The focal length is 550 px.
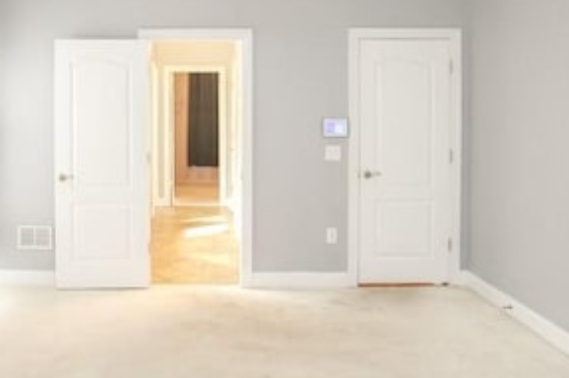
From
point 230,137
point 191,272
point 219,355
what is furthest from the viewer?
point 230,137

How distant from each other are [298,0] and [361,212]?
1.77m

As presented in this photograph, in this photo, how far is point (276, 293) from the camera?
4.45 metres

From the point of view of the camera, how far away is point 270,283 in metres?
4.55

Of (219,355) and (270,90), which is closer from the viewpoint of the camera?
(219,355)

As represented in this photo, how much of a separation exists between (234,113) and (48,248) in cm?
363

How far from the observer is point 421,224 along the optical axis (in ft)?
15.5

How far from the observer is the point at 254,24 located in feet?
13.9

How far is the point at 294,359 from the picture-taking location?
3364 mm

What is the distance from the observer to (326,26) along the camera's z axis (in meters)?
4.34

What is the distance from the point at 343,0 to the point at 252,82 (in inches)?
38.4

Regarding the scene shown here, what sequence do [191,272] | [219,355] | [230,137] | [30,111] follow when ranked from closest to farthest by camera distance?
1. [219,355]
2. [30,111]
3. [191,272]
4. [230,137]

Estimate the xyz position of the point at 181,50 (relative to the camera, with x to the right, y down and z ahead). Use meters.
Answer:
(-1.46, -1.96, 7.37)

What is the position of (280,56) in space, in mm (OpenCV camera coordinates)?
(-48, -1077, 4328)

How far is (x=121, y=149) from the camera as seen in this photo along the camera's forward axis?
419cm

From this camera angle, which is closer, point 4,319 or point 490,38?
point 4,319

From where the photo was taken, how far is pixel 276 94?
4367mm

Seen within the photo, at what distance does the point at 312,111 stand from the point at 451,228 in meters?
1.46

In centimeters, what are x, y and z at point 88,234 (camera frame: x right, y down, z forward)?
(-158, 36, 426)

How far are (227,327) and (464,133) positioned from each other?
8.01 ft

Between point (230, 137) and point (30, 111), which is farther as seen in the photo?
point (230, 137)

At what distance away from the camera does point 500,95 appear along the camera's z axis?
13.8 feet

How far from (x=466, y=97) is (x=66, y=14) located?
3274 mm
